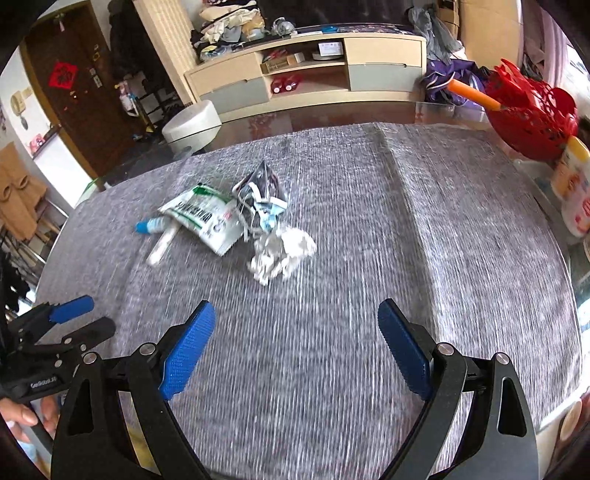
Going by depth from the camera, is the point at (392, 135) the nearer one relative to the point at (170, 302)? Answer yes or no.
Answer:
no
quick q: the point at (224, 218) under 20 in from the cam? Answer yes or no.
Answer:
yes
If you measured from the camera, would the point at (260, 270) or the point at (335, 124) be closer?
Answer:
point at (260, 270)
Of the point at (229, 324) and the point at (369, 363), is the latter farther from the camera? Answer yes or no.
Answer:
no
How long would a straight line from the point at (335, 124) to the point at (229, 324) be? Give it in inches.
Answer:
11.9
